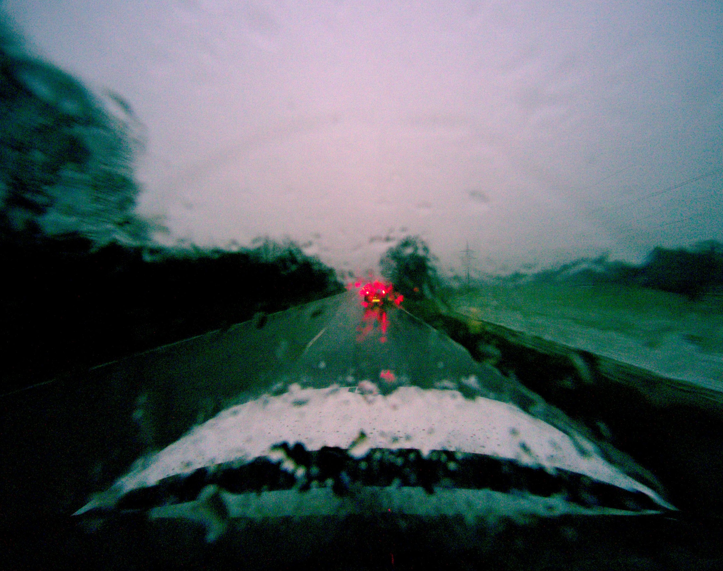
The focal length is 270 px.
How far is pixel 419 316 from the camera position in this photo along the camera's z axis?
1365 centimetres

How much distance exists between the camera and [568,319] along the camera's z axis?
30.6 m

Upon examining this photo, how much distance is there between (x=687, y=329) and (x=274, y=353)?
109 ft

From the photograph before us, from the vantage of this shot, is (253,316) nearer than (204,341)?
No

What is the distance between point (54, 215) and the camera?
12.2 meters

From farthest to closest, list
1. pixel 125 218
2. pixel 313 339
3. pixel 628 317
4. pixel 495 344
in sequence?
pixel 628 317 > pixel 125 218 > pixel 313 339 > pixel 495 344

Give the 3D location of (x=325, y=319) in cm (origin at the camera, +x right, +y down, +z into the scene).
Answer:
(-192, 164, 1262)

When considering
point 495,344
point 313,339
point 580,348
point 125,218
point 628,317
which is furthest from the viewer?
point 628,317

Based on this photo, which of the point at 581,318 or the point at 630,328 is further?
the point at 581,318

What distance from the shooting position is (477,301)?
831 cm

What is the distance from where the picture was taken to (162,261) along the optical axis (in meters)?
14.7

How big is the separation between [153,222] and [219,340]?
9528 millimetres

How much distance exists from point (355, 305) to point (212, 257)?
10643 millimetres

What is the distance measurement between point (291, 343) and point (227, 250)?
1920 centimetres

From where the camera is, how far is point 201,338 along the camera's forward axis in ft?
27.7

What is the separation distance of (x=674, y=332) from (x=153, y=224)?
36342 mm

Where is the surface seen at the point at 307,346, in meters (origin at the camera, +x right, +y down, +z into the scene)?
(-1.51, 1.57, 6.85)

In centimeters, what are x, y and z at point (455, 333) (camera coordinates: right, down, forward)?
(269, 149, 817)

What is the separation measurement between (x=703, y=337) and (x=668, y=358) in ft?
29.4

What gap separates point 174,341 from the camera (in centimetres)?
781

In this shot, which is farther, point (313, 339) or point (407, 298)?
point (407, 298)

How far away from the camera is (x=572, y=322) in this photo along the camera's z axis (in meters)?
28.2

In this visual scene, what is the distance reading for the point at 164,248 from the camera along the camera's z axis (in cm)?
1797
